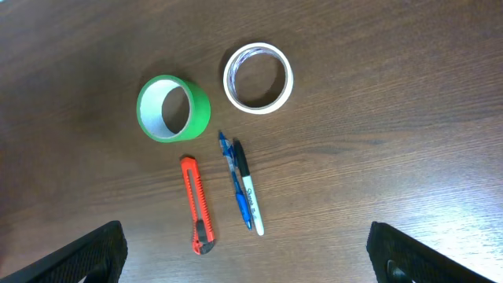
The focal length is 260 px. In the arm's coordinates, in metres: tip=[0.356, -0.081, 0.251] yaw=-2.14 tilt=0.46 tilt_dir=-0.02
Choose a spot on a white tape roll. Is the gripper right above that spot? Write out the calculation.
White tape roll: pixel (252, 49)
Spot straight below the gripper: (298, 159)
Error right in the picture ≈ -0.061 m
Error up in the picture ≈ 0.146 m
Picture right, in the arm's axes = (cos(yaw), sin(yaw)) = (cos(-2.14), sin(-2.14)) = (-0.539, -0.842)
Picture up, in the arm's axes = (-sin(yaw), cos(yaw)) = (0.842, -0.539)
Move = error right × picture right + error up × picture up = -0.061 × (-0.539, -0.842) + 0.146 × (0.842, -0.539) = (0.156, -0.027) m
Target = tip + move = (0.356, -0.081) + (0.156, -0.027) = (0.512, -0.108) m
Distance to move = √(0.156² + (-0.027)²) = 0.158 m
Lined up (within 0.02 m)? 0.158 ≥ 0.02, so no
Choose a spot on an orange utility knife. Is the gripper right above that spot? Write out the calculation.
Orange utility knife: pixel (203, 237)
Spot straight below the gripper: (298, 159)
Error right in the picture ≈ -0.137 m
Error up in the picture ≈ -0.121 m
Picture right, in the arm's axes = (cos(yaw), sin(yaw)) = (cos(-2.14), sin(-2.14)) = (-0.539, -0.842)
Picture up, in the arm's axes = (-sin(yaw), cos(yaw)) = (0.842, -0.539)
Move = error right × picture right + error up × picture up = -0.137 × (-0.539, -0.842) + (-0.121) × (0.842, -0.539) = (-0.028, 0.181) m
Target = tip + move = (0.356, -0.081) + (-0.028, 0.181) = (0.328, 0.100) m
Distance to move = √((-0.028)² + 0.181²) = 0.183 m
Lined up (within 0.02 m)? 0.183 ≥ 0.02, so no
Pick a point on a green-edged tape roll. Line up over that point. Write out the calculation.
Green-edged tape roll: pixel (154, 93)
Spot straight below the gripper: (298, 159)
Error right in the picture ≈ -0.203 m
Error up in the picture ≈ 0.091 m
Picture right, in the arm's axes = (cos(yaw), sin(yaw)) = (cos(-2.14), sin(-2.14)) = (-0.539, -0.842)
Picture up, in the arm's axes = (-sin(yaw), cos(yaw)) = (0.842, -0.539)
Move = error right × picture right + error up × picture up = -0.203 × (-0.539, -0.842) + 0.091 × (0.842, -0.539) = (0.186, 0.122) m
Target = tip + move = (0.356, -0.081) + (0.186, 0.122) = (0.542, 0.041) m
Distance to move = √(0.186² + 0.122²) = 0.222 m
Lined up already (within 0.02 m)? 0.222 ≥ 0.02, so no
